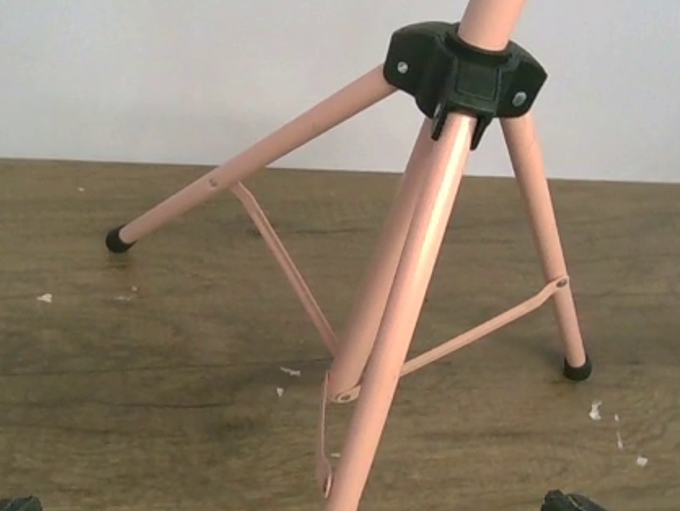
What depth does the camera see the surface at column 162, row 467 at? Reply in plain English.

It's 37.4 cm away.

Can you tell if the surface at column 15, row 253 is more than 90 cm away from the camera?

nope

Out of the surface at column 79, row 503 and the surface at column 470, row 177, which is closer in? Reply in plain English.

The surface at column 79, row 503, I think.

